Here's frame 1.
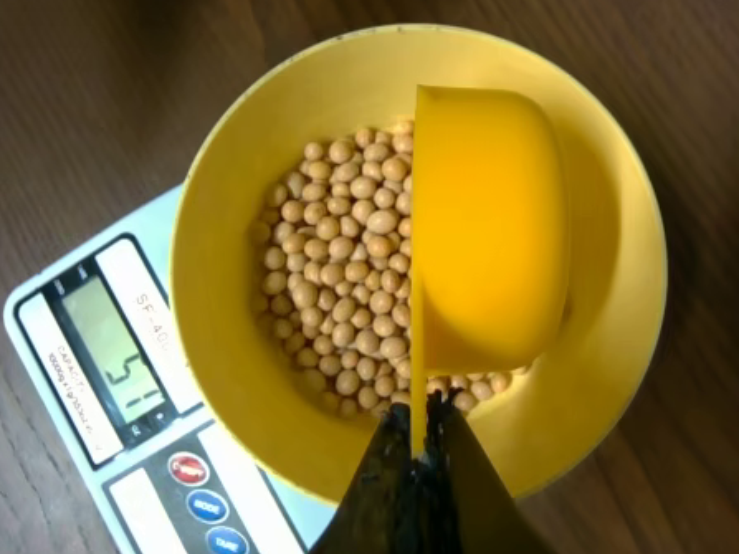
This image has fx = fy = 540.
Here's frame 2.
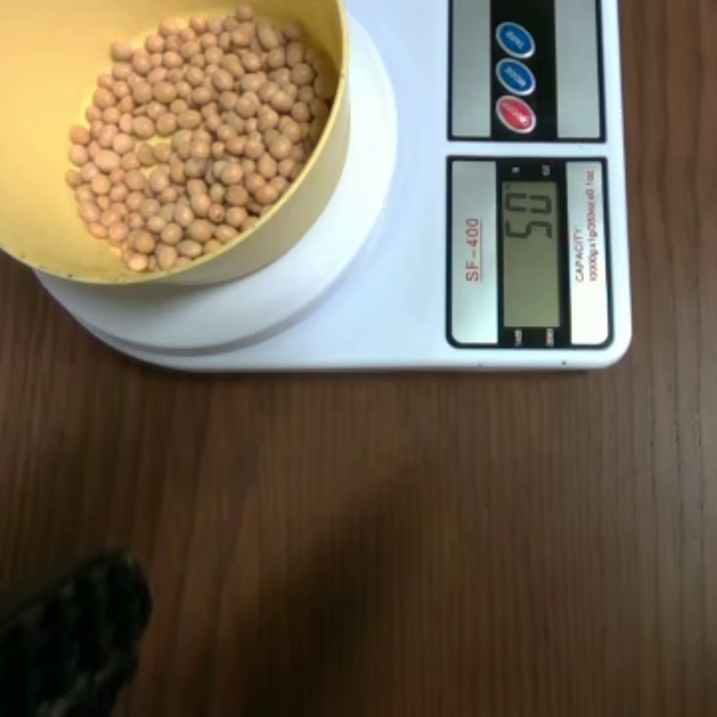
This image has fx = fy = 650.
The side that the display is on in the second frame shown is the right.
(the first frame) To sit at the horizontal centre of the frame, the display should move right.
